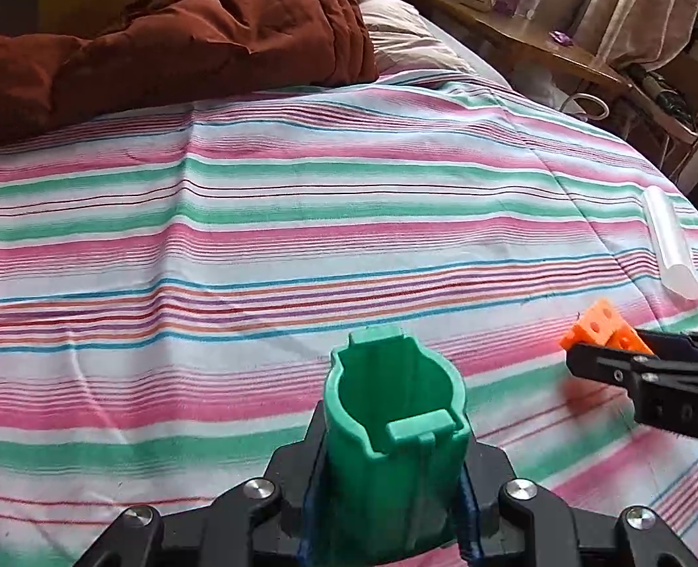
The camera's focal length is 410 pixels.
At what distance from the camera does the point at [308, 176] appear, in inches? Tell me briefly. The point at [308, 176] is at a depth of 10.6 inches.
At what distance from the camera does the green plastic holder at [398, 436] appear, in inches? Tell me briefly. The green plastic holder at [398, 436] is at a depth of 2.8 inches.
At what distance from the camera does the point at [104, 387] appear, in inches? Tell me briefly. The point at [104, 387] is at a depth of 5.9 inches.
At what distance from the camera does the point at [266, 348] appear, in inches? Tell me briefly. The point at [266, 348] is at a depth of 7.2 inches.
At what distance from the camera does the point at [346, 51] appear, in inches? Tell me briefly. The point at [346, 51] is at a depth of 14.5 inches.
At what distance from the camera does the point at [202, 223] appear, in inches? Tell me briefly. The point at [202, 223] is at a depth of 8.7 inches.
